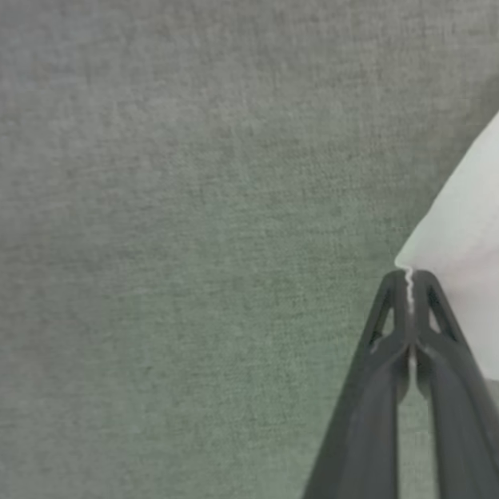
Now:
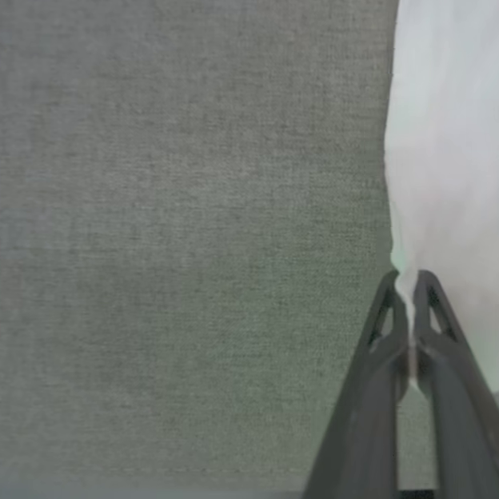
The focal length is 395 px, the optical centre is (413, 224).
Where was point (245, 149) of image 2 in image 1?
[218, 440]
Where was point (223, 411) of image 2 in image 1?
out of view
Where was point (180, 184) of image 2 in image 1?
[160, 478]
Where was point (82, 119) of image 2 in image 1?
[42, 429]
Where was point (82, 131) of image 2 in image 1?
[46, 439]
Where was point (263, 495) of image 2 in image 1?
out of view
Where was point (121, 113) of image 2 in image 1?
[79, 422]
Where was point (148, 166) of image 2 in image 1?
[123, 466]
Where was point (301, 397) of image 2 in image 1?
out of view
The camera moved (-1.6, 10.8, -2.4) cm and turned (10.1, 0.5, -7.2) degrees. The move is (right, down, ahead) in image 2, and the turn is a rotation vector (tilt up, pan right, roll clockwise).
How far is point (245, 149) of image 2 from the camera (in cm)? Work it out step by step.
In image 1: (218, 440)
Lens distortion: small
Corrected for the turn = (218, 440) rotated by (-10.1, -0.5, 7.2) degrees = (157, 511)
Disparity in y = 511 - 149 = 362 px
Pixels from centre = 511 - 224 = 287 px
Depth = (focal length * move down - pixels from centre * move ahead) / disparity = (395 * 10.8 - 287 * (-2.4)) / 362 = (4266 - (-688.8)) / 362 = 4954.8 / 362 = 13.7 cm
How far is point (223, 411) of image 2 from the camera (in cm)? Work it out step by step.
In image 1: out of view, so can't triangulate
Depth ~ 14.7 cm
